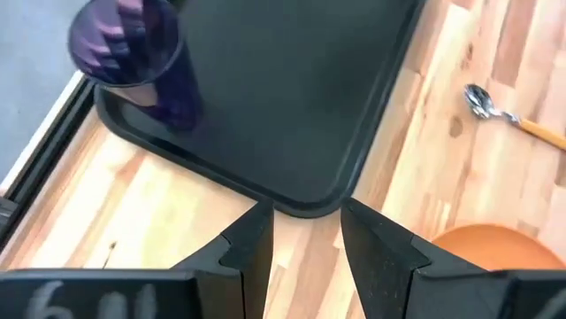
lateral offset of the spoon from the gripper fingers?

Right by 270 mm.

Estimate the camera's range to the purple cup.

280 mm.

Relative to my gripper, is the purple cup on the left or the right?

Left.

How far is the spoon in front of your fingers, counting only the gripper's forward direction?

323 mm.

